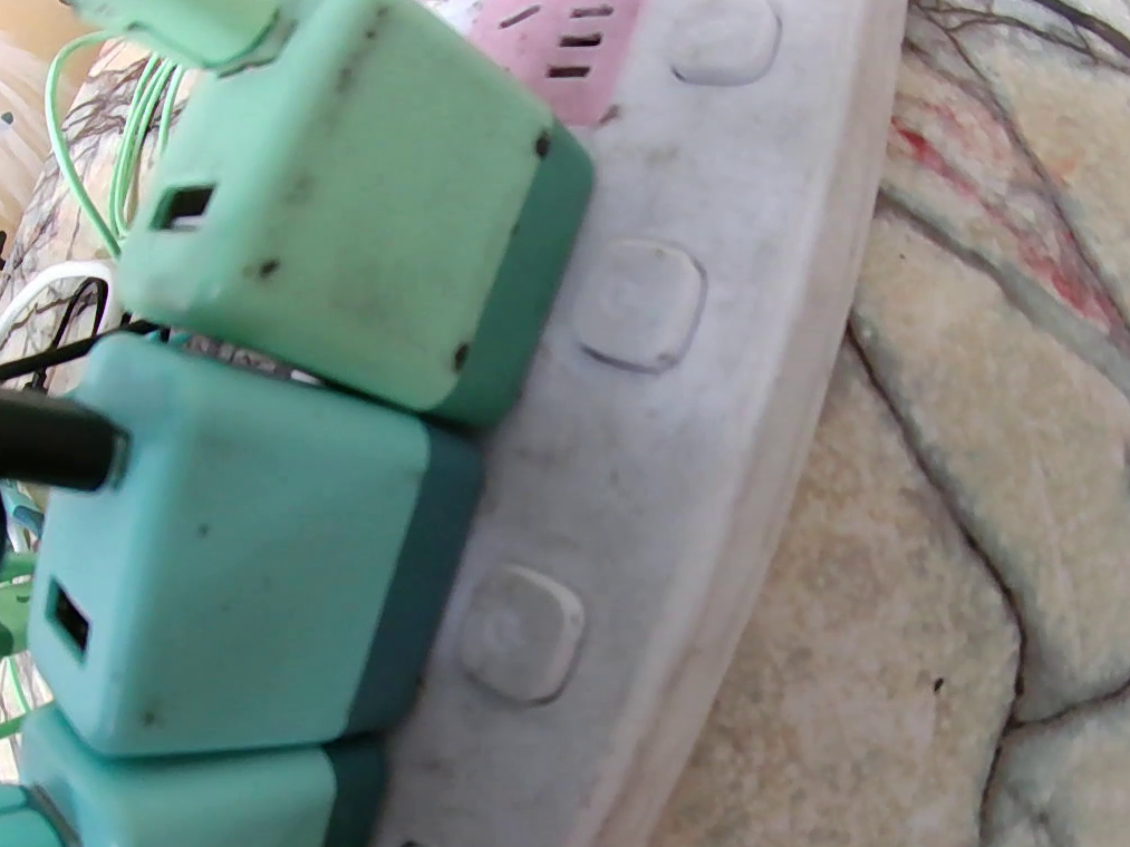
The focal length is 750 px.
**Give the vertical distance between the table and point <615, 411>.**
0.031 m

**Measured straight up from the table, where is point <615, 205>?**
0.031 m

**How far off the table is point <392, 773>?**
0.032 m

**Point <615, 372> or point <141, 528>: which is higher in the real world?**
point <141, 528>

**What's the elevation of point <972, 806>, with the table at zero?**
0.000 m

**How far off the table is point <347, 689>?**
0.044 m

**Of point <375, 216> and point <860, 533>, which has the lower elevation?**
point <860, 533>

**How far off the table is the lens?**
0.107 m

